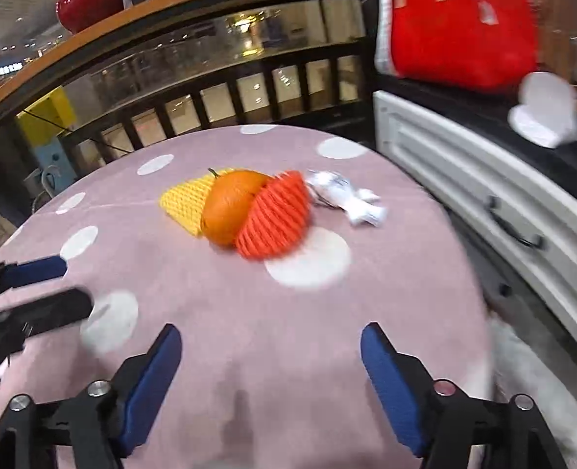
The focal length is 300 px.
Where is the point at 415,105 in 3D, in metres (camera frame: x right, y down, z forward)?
(0.228, -0.232, 0.471)

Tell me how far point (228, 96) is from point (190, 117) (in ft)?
0.552

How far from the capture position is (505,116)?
319mm

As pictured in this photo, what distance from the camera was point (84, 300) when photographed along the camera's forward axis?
0.119 meters

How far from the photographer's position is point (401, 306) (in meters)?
0.191

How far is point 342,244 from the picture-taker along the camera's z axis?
248 millimetres

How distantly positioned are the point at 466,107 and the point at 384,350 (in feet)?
1.384

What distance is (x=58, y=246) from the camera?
13.74 inches

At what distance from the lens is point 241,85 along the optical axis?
1039 millimetres

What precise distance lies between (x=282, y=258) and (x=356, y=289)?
0.223 feet

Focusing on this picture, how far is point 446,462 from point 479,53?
472 millimetres

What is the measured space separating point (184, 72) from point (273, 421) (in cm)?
117.9

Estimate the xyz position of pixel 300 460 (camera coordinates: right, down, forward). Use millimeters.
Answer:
(8, 119, 127)

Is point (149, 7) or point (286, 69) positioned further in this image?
point (286, 69)

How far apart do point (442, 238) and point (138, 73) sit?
119.5 centimetres

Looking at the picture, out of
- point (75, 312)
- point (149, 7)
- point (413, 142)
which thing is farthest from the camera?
point (413, 142)

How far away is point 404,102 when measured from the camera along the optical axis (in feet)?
1.612

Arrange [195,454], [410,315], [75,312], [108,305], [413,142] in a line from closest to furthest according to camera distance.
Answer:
[75,312] → [195,454] → [410,315] → [108,305] → [413,142]

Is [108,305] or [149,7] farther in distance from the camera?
[149,7]

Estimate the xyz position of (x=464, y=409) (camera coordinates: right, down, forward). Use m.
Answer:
(0.049, 0.046, 0.061)

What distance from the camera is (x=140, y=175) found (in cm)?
46.2

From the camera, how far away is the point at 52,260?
0.178 meters
